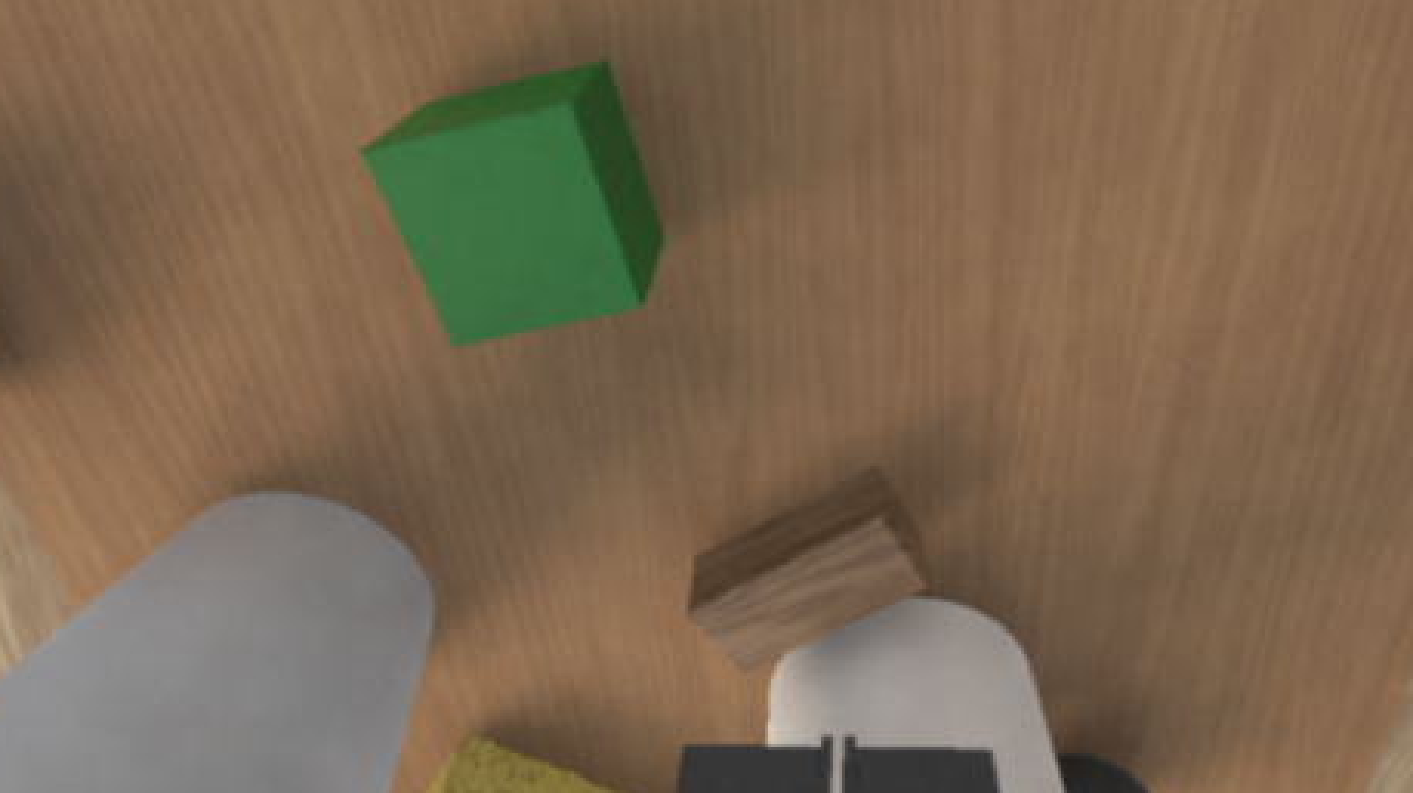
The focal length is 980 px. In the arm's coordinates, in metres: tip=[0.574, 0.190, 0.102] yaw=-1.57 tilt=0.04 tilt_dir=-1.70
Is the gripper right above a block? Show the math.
Block: at (809, 572)
Going straight down, the gripper lands at: (816, 316)
Gap right in the picture ≈ -0.002 m
Gap up in the picture ≈ -0.048 m
Picture right, in the arm's axes = (cos(yaw), sin(yaw)) = (cos(-1.57), sin(-1.57)) = (0.001, -1.000)
Picture up, in the arm's axes = (-sin(yaw), cos(yaw)) = (1.000, 0.001)
Move = gap right × picture right + gap up × picture up = -0.002 × (0.001, -1.000) + (-0.048) × (1.000, 0.001) = (-0.048, 0.002) m
Target = tip + move = (0.574, 0.190) + (-0.048, 0.002) = (0.526, 0.192) m
Distance to move = √((-0.048)² + 0.002²) = 0.048 m
Lined up (within 0.02 m)? 0.048 ≥ 0.02, so no
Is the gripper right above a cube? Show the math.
Cube: at (522, 205)
Going straight down, the gripper lands at: (816, 316)
Gap right in the picture ≈ -0.045 m
Gap up in the picture ≈ 0.033 m
Picture right, in the arm's axes = (cos(yaw), sin(yaw)) = (cos(-1.57), sin(-1.57)) = (0.001, -1.000)
Picture up, in the arm's axes = (-sin(yaw), cos(yaw)) = (1.000, 0.001)
Move = gap right × picture right + gap up × picture up = -0.045 × (0.001, -1.000) + 0.033 × (1.000, 0.001) = (0.033, 0.045) m
Target = tip + move = (0.574, 0.190) + (0.033, 0.045) = (0.607, 0.235) m
Distance to move = √(0.033² + 0.045²) = 0.056 m
Lined up (within 0.02 m)? 0.056 ≥ 0.02, so no
